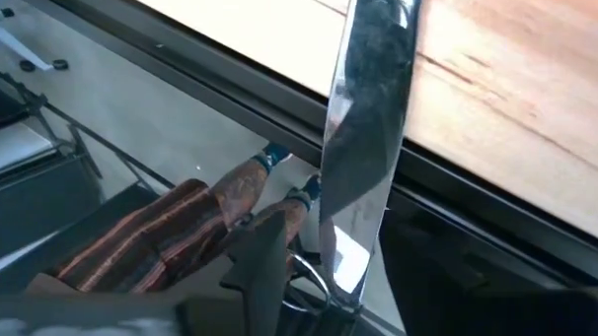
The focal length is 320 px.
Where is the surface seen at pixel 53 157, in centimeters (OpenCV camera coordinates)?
(-176.1, -7.8, 232.2)

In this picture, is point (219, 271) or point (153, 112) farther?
point (153, 112)

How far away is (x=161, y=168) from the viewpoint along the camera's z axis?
183.4cm

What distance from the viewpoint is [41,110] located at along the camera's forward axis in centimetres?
220.5

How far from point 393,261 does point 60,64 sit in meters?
2.27

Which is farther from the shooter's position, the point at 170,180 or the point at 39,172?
the point at 39,172

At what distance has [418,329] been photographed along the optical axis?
77 mm

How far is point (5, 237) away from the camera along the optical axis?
211.3 cm

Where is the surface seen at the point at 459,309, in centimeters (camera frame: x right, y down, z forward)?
(3.1, 2.7, 6.0)

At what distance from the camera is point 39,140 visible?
2.29 metres

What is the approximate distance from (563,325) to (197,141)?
5.193 feet

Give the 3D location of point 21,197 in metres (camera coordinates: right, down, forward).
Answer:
(-1.865, 0.199, 2.178)

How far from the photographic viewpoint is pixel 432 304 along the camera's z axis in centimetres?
7.0

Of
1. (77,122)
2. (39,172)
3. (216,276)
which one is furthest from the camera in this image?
(39,172)

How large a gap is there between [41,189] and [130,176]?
73.3 centimetres

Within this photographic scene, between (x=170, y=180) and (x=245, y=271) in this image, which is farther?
(x=170, y=180)

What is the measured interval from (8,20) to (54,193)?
1.13 metres

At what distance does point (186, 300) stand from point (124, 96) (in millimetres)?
1868

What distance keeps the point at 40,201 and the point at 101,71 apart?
4.059 feet

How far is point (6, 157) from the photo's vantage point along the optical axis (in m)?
2.16

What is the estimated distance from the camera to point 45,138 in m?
2.31

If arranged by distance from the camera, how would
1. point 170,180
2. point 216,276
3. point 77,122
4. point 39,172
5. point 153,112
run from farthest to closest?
point 39,172
point 77,122
point 170,180
point 153,112
point 216,276

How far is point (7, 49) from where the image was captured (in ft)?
6.50
